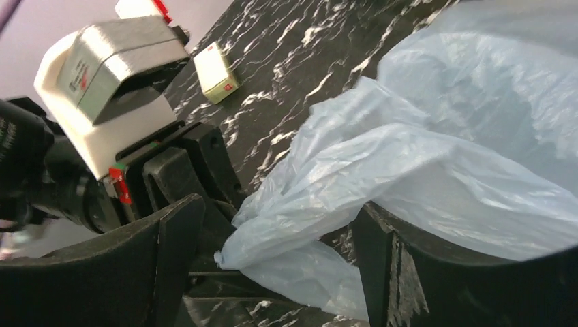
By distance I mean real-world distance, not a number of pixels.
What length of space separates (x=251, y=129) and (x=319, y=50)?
16.7cm

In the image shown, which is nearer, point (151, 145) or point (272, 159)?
point (151, 145)

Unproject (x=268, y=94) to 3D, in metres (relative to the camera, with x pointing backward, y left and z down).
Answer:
(-0.488, 0.034, -0.119)

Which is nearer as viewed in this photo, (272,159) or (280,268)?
(280,268)

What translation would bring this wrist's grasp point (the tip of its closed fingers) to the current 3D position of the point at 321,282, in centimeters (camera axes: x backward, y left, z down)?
(-0.7, -2.5, 4.4)

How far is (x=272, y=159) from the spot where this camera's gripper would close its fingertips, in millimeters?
289

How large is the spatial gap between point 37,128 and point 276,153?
29.8 centimetres

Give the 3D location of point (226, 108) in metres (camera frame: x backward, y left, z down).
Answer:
(-0.525, 0.112, -0.103)

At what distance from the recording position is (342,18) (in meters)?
0.474

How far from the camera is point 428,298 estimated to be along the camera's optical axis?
0.223 feet

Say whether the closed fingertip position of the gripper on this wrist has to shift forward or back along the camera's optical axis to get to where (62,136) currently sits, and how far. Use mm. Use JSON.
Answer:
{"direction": "forward", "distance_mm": 35}

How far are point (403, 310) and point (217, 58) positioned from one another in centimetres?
53.5

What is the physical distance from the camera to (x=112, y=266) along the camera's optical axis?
0.239 feet

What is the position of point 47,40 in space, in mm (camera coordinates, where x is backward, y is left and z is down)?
(-538, 446, -232)

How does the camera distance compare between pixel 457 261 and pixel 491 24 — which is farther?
pixel 491 24

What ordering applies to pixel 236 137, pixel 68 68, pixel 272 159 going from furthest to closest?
pixel 236 137 → pixel 272 159 → pixel 68 68

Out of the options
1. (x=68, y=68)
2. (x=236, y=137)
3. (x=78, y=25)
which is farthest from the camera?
(x=78, y=25)

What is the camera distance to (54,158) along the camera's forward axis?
173 millimetres

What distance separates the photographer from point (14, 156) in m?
0.154

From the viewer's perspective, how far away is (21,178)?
16.2cm

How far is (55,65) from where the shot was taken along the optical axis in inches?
4.42

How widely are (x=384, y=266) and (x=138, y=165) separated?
116 millimetres

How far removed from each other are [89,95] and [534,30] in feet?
1.163

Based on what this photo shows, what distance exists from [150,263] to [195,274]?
0.291ft

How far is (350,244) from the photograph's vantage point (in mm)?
341

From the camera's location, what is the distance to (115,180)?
136mm

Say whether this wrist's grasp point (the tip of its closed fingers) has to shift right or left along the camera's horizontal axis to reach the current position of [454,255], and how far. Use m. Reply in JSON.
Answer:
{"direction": "right", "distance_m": 0.047}
